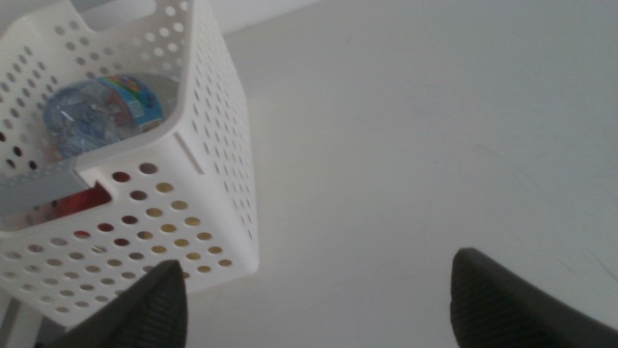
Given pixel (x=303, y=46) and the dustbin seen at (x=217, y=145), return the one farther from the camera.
Pixel (x=303, y=46).

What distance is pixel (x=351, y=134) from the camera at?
388 mm.

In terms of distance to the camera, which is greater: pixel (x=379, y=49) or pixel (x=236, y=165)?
Pixel (x=379, y=49).

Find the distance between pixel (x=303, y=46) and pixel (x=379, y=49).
100 mm.

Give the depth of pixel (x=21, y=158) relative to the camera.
352 mm.

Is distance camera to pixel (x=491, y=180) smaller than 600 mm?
Yes.

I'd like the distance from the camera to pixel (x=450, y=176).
321 mm.

